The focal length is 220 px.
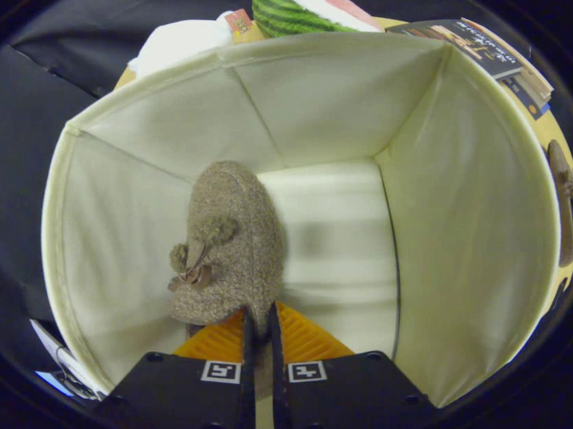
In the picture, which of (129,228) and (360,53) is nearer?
(360,53)

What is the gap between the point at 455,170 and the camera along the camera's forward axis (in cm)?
9.2

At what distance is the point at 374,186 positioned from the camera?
0.195 metres

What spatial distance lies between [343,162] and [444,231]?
12.3cm

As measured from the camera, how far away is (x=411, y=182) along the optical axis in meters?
0.143

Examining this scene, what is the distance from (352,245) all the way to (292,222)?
0.057 metres

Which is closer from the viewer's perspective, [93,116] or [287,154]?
[93,116]

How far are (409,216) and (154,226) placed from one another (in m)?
0.200

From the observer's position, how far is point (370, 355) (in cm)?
6.6

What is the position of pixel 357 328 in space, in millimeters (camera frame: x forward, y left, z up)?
(162, -64, -115)

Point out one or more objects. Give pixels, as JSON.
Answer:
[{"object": "open cream fabric storage box", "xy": [469, 231]}]

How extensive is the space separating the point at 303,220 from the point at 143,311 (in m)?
0.159

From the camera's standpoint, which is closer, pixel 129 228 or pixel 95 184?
pixel 95 184

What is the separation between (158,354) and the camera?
0.198 feet

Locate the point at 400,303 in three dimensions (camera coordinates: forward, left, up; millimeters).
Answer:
(164, -103, -91)

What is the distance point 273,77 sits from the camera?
8.5cm

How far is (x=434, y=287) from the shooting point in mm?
117

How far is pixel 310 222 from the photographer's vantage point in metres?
0.193
